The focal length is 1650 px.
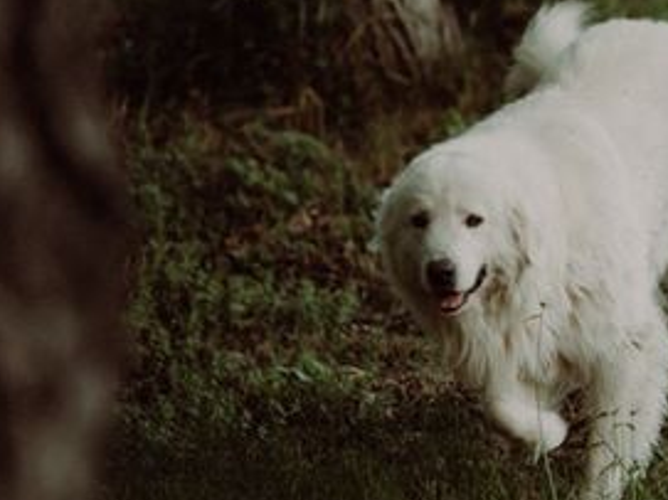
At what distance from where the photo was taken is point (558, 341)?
447 cm

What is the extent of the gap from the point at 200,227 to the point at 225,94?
106 centimetres

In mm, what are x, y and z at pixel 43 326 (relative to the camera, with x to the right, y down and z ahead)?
(-306, 81, 1790)

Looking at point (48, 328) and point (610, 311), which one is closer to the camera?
point (48, 328)

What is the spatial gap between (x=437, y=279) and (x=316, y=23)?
9.00 ft

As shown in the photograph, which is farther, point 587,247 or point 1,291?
point 587,247

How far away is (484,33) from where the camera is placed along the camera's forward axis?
7431mm

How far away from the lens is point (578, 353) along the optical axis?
4.47 m

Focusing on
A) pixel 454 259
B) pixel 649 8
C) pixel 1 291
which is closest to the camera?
pixel 1 291

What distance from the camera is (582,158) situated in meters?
4.56

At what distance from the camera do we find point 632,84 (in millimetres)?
5070

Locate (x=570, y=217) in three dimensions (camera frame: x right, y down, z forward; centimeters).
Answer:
(64, -9, 443)

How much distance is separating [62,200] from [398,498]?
245 centimetres

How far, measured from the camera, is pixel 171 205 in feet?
20.2

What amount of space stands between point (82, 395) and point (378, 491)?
2.35 metres

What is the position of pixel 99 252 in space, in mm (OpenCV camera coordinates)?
(-252, 2, 1822)

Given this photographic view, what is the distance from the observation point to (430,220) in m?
4.21

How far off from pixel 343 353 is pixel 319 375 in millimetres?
303

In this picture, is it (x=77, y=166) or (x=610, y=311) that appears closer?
(x=77, y=166)

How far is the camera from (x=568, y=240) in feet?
14.5

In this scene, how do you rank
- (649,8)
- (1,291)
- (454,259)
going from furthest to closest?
(649,8) > (454,259) > (1,291)

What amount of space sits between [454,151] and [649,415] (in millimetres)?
896

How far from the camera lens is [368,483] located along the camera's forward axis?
4194 millimetres
